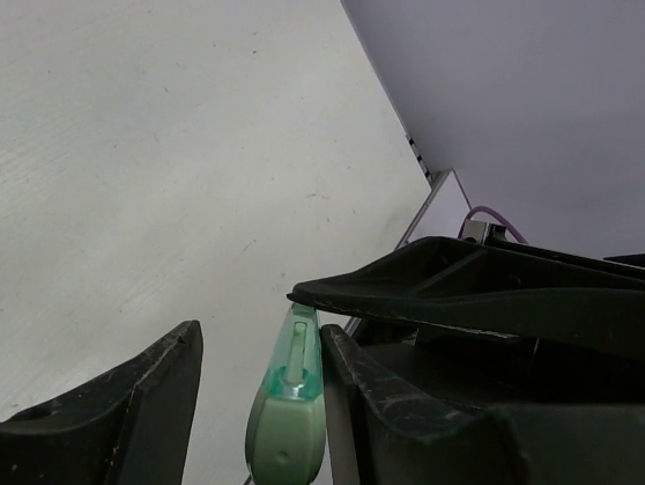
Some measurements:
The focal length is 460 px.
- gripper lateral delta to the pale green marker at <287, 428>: 0.8 centimetres to the right.
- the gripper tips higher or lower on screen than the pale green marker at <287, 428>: Higher.
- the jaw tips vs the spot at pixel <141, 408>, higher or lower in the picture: Higher.
